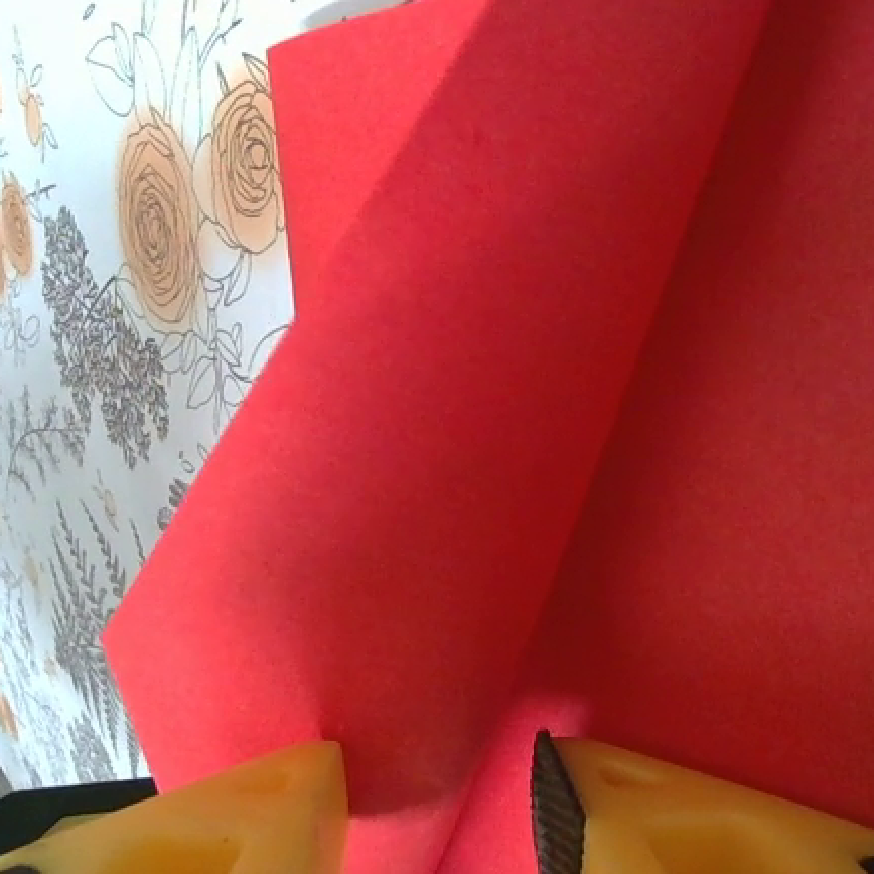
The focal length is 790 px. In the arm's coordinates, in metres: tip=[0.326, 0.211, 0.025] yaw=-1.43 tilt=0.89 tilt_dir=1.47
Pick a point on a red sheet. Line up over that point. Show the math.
Red sheet: pixel (802, 587)
Spot straight below the gripper: (455, 768)
Error right in the image: about 0.034 m
Error up in the image: about 0.031 m
Image right, in the arm's axes = (cos(yaw), sin(yaw)) = (cos(-1.43), sin(-1.43)) = (0.140, -0.990)
Image up, in the arm's axes = (-sin(yaw), cos(yaw)) = (0.990, 0.140)
Move = error right * image right + error up * image up = 0.034 * (0.140, -0.990) + 0.031 * (0.990, 0.140) = (0.035, -0.029) m
Goal = tip + move = (0.326, 0.211) + (0.035, -0.029) = (0.361, 0.182) m
Distance to move = sqrt(0.035^2 + (-0.029)^2) = 0.045 m
Lined up before the move (within 0.02 m)? 0.045 >= 0.02, so no
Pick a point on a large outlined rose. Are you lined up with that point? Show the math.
Large outlined rose: pixel (154, 182)
Spot straight below the gripper: (455, 768)
Error right in the image: about -0.099 m
Error up in the image: about 0.077 m
Image right, in the arm's axes = (cos(yaw), sin(yaw)) = (cos(-1.43), sin(-1.43)) = (0.140, -0.990)
Image up, in the arm's axes = (-sin(yaw), cos(yaw)) = (0.990, 0.140)
Move = error right * image right + error up * image up = -0.099 * (0.140, -0.990) + 0.077 * (0.990, 0.140) = (0.062, 0.109) m
Goal = tip + move = (0.326, 0.211) + (0.062, 0.109) = (0.388, 0.320) m
Distance to move = sqrt(0.062^2 + 0.109^2) = 0.125 m
Lined up (within 0.02 m)? 0.125 >= 0.02, so no
